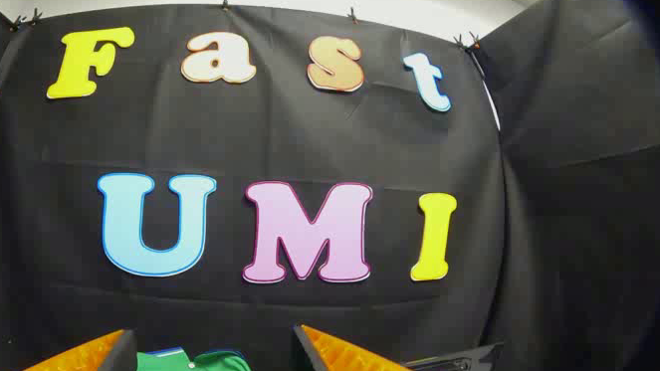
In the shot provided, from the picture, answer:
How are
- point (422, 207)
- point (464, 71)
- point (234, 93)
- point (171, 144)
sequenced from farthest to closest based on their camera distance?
point (464, 71), point (422, 207), point (234, 93), point (171, 144)

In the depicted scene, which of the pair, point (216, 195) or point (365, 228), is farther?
point (365, 228)

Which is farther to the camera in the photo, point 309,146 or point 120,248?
point 309,146

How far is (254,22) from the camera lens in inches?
39.56

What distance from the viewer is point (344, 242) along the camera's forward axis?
93.9cm

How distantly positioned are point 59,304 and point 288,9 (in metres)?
1.390

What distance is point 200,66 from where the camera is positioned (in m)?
0.906

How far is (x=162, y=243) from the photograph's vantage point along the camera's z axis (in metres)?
0.777

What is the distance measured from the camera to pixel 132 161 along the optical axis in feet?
2.564

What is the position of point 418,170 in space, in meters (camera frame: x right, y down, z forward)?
(0.303, -0.057, 1.074)

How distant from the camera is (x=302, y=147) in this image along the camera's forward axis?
960 mm

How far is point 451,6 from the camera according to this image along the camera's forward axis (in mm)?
1439

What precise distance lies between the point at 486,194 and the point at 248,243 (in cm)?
91.3

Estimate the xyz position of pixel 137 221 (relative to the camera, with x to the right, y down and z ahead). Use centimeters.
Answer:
(-50.8, 11.1, 75.9)

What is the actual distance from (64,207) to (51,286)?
0.279 m

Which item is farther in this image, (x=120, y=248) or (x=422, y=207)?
(x=422, y=207)

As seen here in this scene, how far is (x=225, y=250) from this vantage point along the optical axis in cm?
83.4

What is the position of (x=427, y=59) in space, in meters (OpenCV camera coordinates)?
(0.444, -0.578, 1.220)

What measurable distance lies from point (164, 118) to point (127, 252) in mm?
456

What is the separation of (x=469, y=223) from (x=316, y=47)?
87.9 centimetres

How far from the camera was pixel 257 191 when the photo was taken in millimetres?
895

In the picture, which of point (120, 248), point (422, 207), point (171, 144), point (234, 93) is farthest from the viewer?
point (422, 207)

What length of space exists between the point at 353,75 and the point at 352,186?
17.49 inches
